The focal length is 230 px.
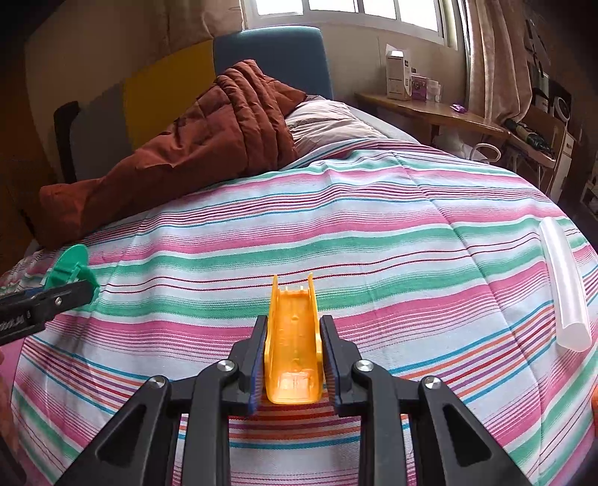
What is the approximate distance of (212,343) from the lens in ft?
0.42

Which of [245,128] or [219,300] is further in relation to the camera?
[245,128]

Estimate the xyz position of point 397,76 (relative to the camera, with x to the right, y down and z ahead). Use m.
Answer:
(0.391, -0.692, 0.587)

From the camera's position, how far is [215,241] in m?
0.19

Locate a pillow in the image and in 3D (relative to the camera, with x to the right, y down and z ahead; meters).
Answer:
(329,123), at (0.062, -0.240, 0.347)

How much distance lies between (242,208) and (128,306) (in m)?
0.14

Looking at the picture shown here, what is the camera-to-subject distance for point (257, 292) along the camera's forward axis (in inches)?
5.91

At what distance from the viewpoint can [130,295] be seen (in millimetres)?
159

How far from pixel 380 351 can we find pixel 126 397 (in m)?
0.16

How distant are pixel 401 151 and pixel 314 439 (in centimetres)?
34.9

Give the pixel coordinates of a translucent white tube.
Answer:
(564, 288)

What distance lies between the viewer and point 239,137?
261 millimetres

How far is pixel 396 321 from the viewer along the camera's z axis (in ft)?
0.40

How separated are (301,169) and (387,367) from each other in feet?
0.77

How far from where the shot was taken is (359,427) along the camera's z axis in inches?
3.33

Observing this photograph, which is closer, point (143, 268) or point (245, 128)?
point (143, 268)

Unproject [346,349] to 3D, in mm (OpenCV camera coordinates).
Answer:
(22, 38, 90)

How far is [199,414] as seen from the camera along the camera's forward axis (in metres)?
0.05

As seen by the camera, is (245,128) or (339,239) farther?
(245,128)
